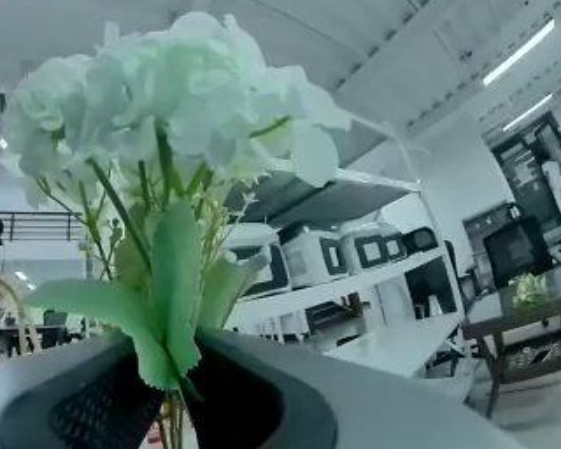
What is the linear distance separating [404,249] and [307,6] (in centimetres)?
183.5

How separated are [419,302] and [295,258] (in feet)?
5.16

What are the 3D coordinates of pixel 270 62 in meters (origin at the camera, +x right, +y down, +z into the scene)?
(-0.006, -1.425, 2.173)

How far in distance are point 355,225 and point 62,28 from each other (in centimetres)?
217.6

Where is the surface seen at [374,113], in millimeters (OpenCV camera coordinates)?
(1271, -1384, 3419)

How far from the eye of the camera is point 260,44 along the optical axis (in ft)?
6.38

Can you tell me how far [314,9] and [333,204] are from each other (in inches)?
61.42

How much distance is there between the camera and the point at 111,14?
119.9 cm

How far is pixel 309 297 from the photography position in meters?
0.77

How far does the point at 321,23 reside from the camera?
195.1 centimetres

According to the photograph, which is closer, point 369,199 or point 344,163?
point 369,199

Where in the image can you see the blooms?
(163, 116)

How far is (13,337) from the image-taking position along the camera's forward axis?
1463mm

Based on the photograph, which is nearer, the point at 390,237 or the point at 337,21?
the point at 390,237

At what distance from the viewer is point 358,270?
1.22 m

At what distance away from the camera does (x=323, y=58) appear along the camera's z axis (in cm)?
234.9

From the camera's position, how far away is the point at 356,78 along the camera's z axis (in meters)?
2.70

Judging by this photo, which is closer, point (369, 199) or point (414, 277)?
point (369, 199)
